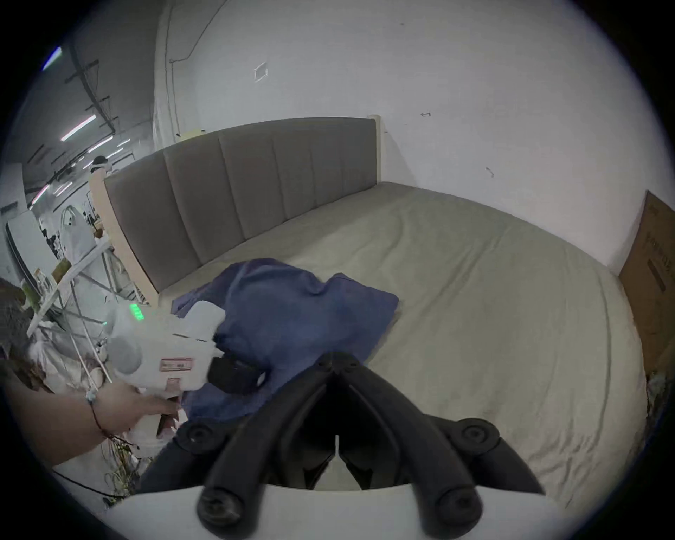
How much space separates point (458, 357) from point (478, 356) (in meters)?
0.037

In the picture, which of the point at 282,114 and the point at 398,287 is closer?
the point at 398,287

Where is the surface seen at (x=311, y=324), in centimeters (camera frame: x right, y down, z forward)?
(-4.2, 8.9, 32.0)

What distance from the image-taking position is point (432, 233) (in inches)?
21.23

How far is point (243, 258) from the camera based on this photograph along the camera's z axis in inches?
20.25

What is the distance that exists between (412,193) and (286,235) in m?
0.632

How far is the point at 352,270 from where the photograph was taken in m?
0.433

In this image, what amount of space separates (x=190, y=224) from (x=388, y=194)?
0.791 m

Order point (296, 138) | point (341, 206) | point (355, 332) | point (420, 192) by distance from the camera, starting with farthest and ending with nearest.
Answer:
1. point (420, 192)
2. point (341, 206)
3. point (296, 138)
4. point (355, 332)

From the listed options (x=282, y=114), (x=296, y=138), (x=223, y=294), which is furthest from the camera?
(x=282, y=114)

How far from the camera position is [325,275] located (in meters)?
0.428

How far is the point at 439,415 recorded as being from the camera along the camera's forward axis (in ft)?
0.617

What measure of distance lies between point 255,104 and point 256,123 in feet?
5.107

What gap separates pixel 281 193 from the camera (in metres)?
0.629

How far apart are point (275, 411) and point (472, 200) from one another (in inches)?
41.80

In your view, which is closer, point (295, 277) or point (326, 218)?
point (295, 277)

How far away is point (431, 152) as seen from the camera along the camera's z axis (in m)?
0.796

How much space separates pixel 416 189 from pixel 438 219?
367 millimetres

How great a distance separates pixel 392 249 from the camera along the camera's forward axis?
486 millimetres

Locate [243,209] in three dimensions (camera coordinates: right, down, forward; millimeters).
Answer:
(-286, -188, 550)

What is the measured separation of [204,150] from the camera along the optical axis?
390mm

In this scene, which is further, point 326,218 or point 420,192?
point 420,192

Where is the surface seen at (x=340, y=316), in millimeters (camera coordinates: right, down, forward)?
(5, 78, 330)
